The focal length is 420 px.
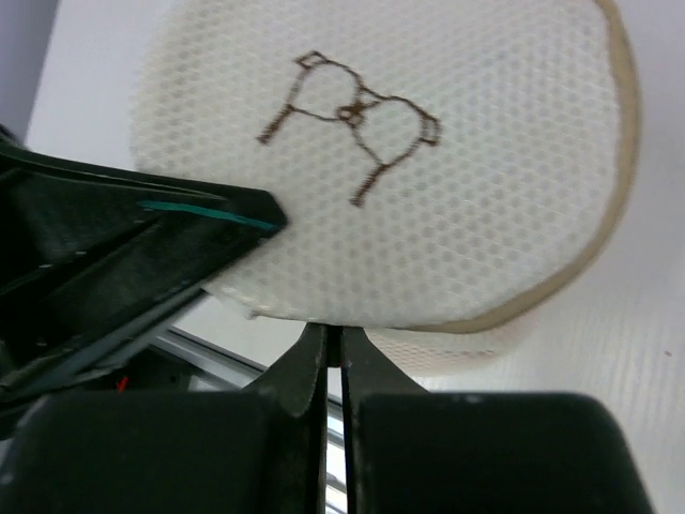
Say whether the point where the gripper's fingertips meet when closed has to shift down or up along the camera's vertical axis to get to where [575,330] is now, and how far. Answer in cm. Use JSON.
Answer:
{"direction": "down", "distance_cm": 2.1}

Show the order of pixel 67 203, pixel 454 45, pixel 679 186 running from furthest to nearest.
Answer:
1. pixel 679 186
2. pixel 454 45
3. pixel 67 203

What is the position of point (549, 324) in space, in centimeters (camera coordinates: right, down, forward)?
(12.4, 4.0, 24.7)

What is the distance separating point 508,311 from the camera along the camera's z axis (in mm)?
137

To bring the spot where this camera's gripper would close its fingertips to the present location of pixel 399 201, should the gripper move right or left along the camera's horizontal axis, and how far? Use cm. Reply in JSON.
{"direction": "right", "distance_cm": 2.1}

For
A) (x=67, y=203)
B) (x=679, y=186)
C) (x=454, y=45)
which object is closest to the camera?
(x=67, y=203)

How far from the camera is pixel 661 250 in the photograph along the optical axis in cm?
22.7

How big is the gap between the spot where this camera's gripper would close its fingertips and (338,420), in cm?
17.7

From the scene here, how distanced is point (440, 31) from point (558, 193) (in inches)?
2.69

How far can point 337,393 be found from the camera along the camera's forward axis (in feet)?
0.987

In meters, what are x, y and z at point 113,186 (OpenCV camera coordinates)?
(-0.066, -0.021, 0.121)

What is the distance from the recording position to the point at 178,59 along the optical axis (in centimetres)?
13.7

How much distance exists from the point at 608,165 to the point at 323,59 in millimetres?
100

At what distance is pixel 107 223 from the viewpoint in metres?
0.118

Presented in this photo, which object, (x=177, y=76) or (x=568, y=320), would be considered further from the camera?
(x=568, y=320)

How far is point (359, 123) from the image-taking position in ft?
0.444

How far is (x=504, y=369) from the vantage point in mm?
255

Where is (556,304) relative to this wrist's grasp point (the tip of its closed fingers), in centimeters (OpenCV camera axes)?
(13.0, 0.7, 9.8)

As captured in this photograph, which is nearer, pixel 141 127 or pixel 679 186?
pixel 141 127

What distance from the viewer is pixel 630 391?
8.91 inches

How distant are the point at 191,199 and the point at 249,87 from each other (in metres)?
0.044

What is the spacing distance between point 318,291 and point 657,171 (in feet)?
0.717

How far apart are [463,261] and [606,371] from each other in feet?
0.523

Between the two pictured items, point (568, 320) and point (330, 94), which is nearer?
point (330, 94)

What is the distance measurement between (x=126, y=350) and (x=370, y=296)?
0.080 m

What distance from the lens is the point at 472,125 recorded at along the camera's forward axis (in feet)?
0.454

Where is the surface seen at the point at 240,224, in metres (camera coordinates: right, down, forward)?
(-0.029, -0.010, 0.122)
